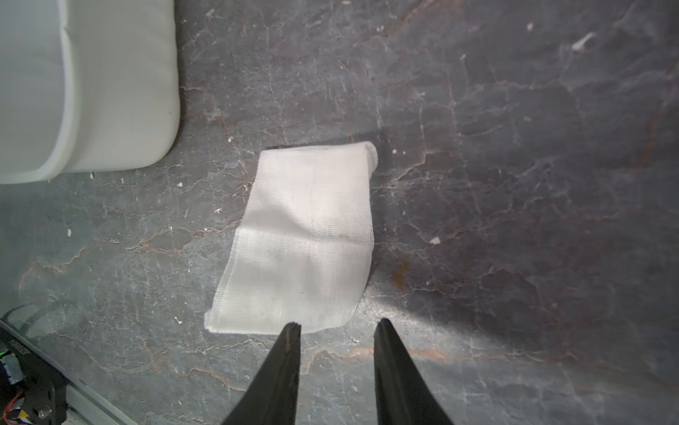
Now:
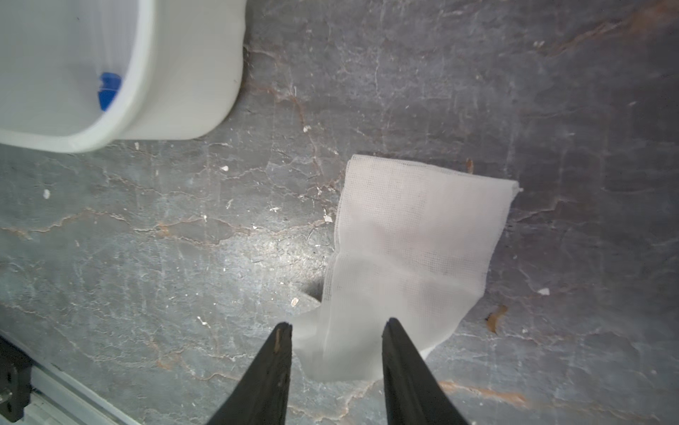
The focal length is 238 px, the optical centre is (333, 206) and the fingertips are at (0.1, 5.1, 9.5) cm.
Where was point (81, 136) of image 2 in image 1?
[41, 168]
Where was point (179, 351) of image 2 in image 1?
[164, 352]
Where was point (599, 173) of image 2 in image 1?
[453, 121]
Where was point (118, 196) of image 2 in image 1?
[113, 223]
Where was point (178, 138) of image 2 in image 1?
[137, 165]
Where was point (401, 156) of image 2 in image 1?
[299, 144]
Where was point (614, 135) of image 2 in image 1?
[456, 87]
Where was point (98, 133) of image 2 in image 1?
[50, 165]
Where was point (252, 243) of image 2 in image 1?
[205, 243]
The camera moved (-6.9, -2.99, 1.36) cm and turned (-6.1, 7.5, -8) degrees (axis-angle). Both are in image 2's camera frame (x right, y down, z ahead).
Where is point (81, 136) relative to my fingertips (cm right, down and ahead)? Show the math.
Same point in image 1: (41, 168)
Lens distortion: small
With the camera's turn undone = (41, 168) rotated by (6.1, -7.5, 8) degrees = (-54, 77)
Shift in x = -54 - 81 = -135 px
Pixels from centre = -54 - 333 = -387 px
Depth = (focal length * move right - pixels from centre * move ahead) / shift = (238 * (-6.9) - (-387) * 1.36) / (-135) = (-1642.2 - (-526.32)) / (-135) = -1115.88 / (-135) = 8.3 cm
Right of the camera ≈ -8.9 cm
Down from the camera ≈ -2.2 cm
From the fingertips = (right, down, depth) - fingertips = (-8.9, -2.2, 8.3) - (0.1, 5.1, 9.5) = (-9.0, -7.3, -1.2) cm
Would closing now pinch that exact spot? no
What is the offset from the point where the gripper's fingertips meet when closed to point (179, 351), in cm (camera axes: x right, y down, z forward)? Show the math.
Same point in image 1: (164, 352)
Lens distortion: small
With the camera's turn undone = (164, 352) rotated by (6.1, -7.5, 8) degrees = (105, 305)
Shift in x = 105 - 179 = -74 px
Pixels from centre = 105 - 333 = -228 px
Depth = (focal length * move right - pixels from centre * move ahead) / shift = (238 * (-6.9) - (-228) * 1.36) / (-74) = (-1642.2 - (-310.08)) / (-74) = -1332.12 / (-74) = 18.0 cm
Right of the camera ≈ -11.7 cm
Down from the camera ≈ 10.3 cm
From the fingertips = (right, down, depth) - fingertips = (-11.7, 10.3, 18.0) - (0.1, 5.1, 9.5) = (-11.8, 5.2, 8.5) cm
Would closing now pinch that exact spot? no
